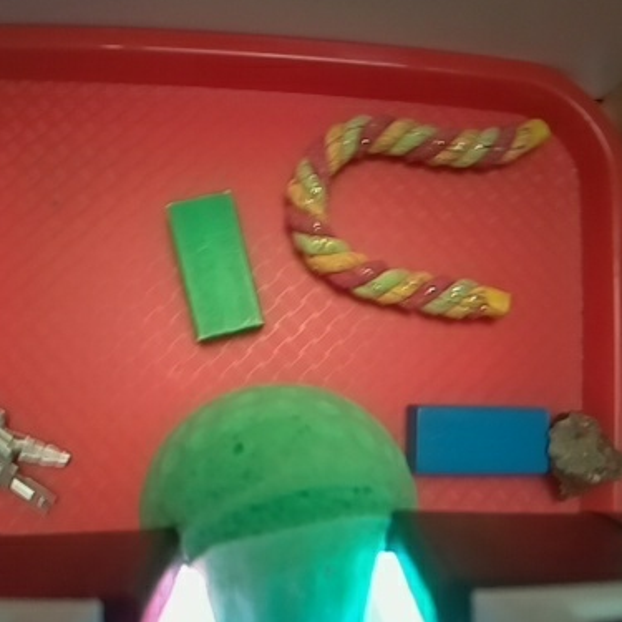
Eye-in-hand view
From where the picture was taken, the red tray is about 0.253 m away.
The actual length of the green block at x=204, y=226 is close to 0.063 m.
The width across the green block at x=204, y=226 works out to 0.030 m.
